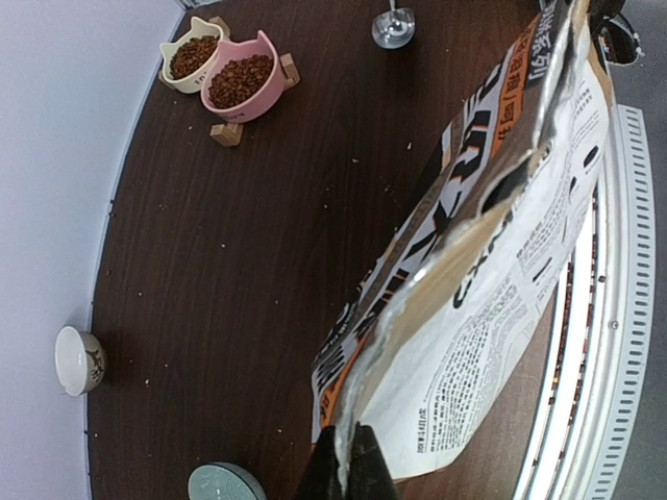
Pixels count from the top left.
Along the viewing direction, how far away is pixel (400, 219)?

~38.9 centimeters

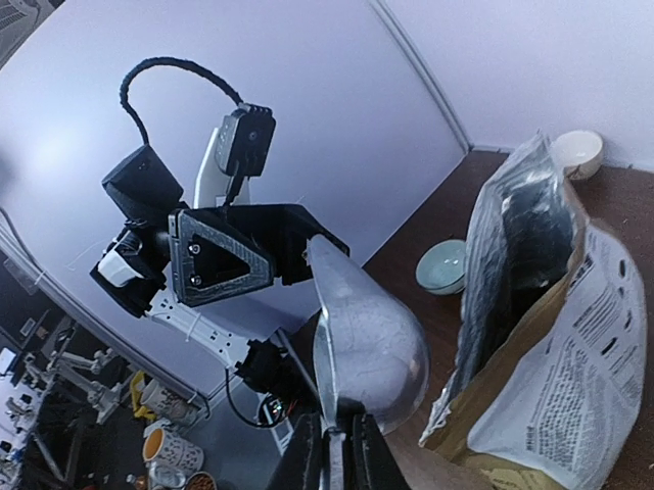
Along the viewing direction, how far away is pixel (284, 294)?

~81.8 centimeters

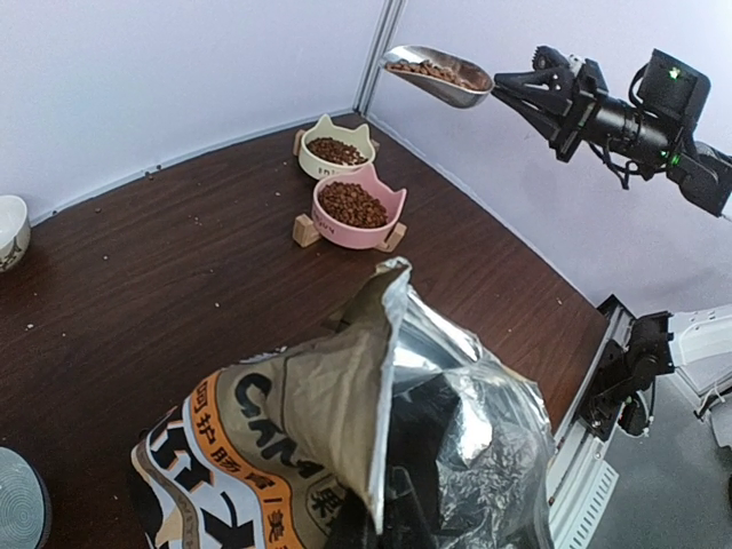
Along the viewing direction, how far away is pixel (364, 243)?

~52.7 centimeters

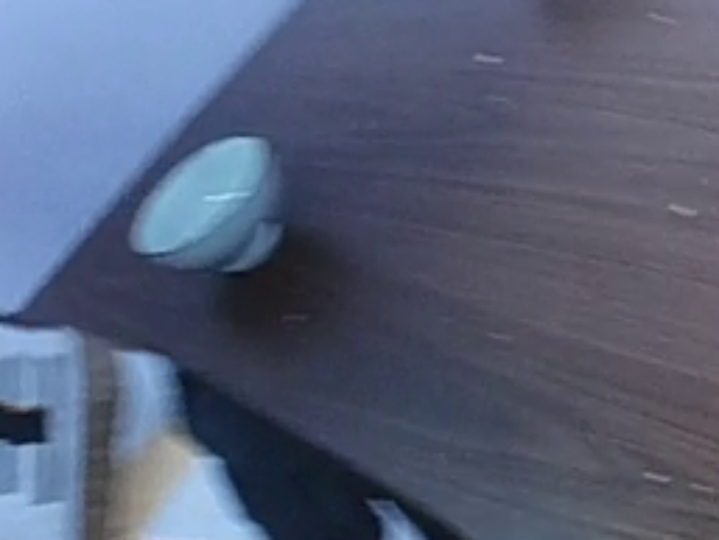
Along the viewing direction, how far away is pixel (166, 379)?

~29.7 centimeters

